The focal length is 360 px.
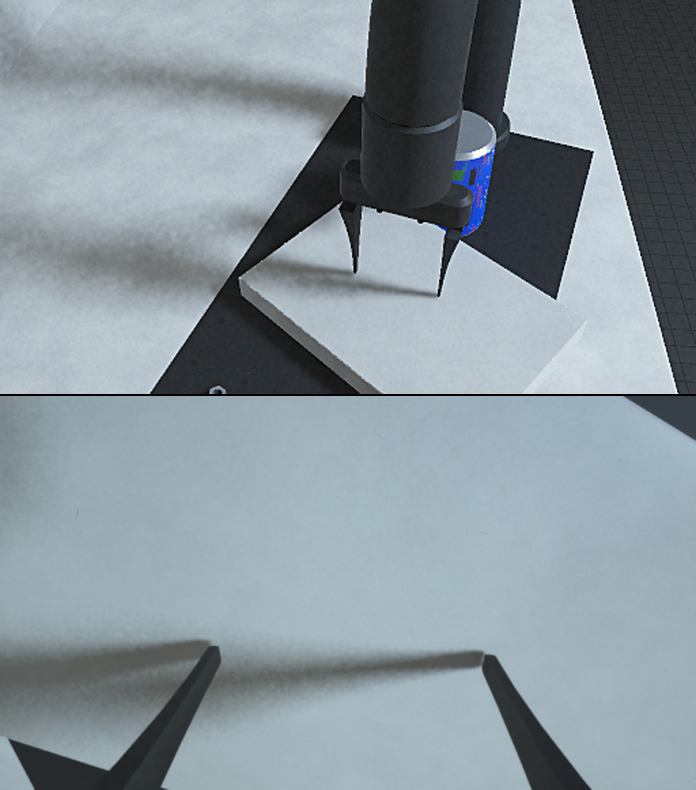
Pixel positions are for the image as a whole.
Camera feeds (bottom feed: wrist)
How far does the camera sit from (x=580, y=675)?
0.104 meters

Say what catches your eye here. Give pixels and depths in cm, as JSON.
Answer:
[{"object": "box", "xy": [351, 585], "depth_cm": 9.4}]

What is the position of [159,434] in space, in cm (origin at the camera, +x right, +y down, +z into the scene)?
(-4.2, -3.5, 8.0)

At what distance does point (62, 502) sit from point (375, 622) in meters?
0.085

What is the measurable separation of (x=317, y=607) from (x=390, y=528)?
29 mm

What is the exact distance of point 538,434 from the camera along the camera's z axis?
0.076 m

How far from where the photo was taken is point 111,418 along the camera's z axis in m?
0.079

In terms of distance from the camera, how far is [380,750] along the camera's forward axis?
0.401 ft

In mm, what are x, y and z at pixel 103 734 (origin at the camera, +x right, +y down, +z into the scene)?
(-86, 50, 125)

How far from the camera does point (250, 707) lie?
11.6cm

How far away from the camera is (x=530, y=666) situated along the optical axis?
10.3 centimetres

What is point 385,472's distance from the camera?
0.266 ft

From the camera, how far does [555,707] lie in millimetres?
110
